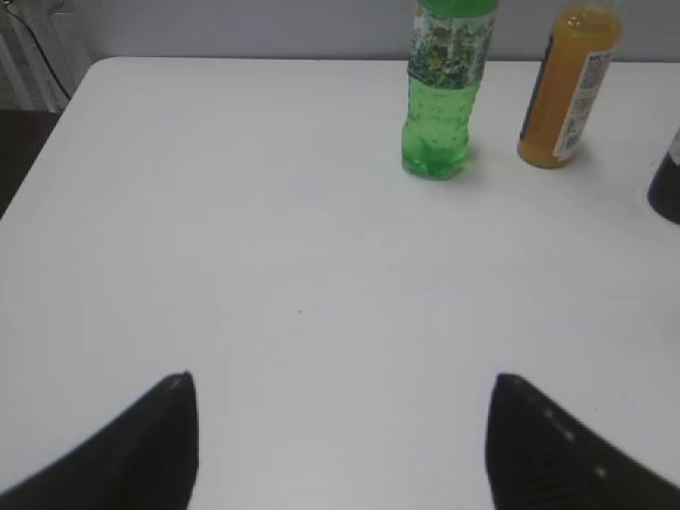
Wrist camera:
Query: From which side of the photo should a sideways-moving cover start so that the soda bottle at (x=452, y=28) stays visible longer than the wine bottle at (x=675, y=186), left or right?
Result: right
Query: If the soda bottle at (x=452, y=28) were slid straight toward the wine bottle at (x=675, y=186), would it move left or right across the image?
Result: right
